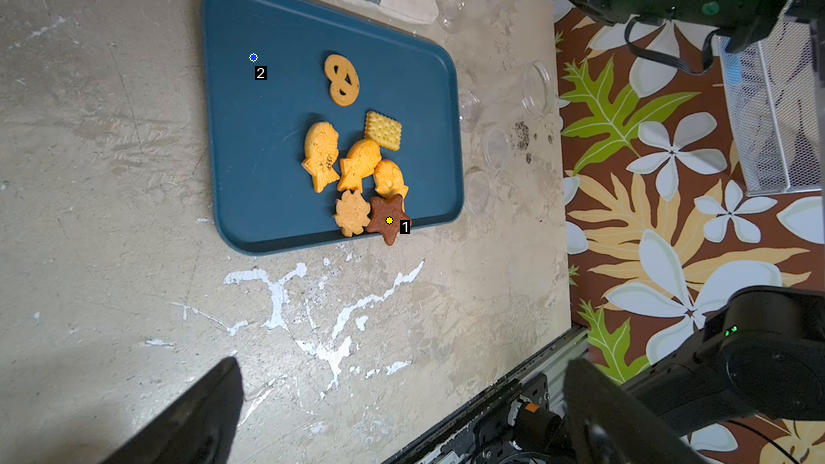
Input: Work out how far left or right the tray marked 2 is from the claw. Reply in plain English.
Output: Roughly 13.3 centimeters left.
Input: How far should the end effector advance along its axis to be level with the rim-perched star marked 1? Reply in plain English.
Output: About 24.0 centimeters.
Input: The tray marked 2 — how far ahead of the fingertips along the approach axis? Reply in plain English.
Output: Close to 24.7 centimeters.
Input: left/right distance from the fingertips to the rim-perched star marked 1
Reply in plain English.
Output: Approximately 1.6 centimeters left.
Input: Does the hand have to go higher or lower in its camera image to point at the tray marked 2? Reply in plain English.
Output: It's up.
